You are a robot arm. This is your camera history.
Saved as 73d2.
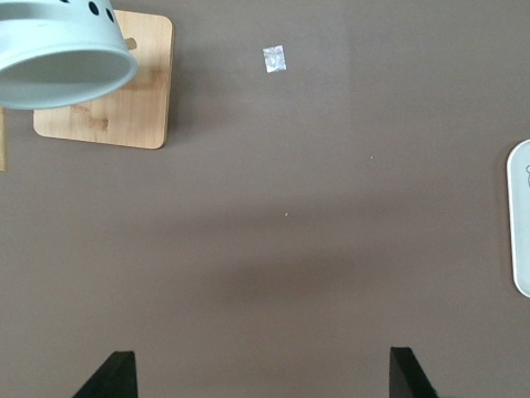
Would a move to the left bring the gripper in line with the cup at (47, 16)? yes
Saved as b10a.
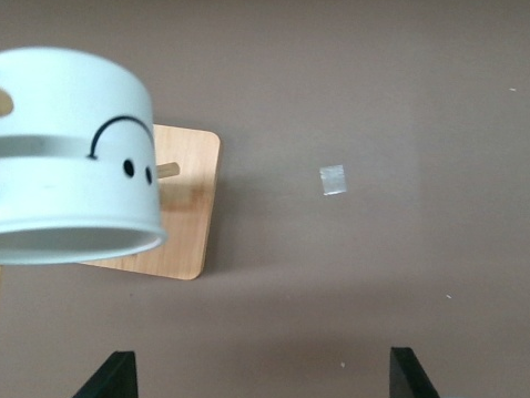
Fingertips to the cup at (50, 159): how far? roughly 114 mm
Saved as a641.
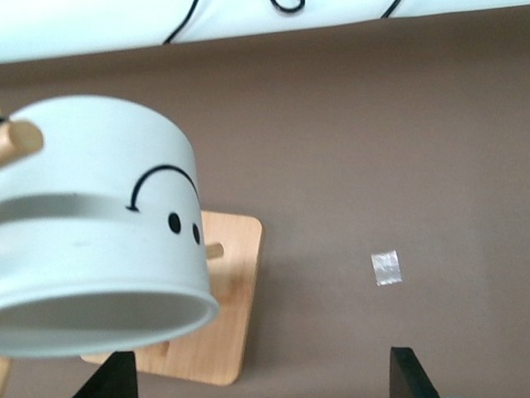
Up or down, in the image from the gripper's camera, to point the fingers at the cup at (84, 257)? up
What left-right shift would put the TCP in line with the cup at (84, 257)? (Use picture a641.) left: 52 mm
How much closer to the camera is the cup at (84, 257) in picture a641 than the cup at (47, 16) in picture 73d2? 105 mm
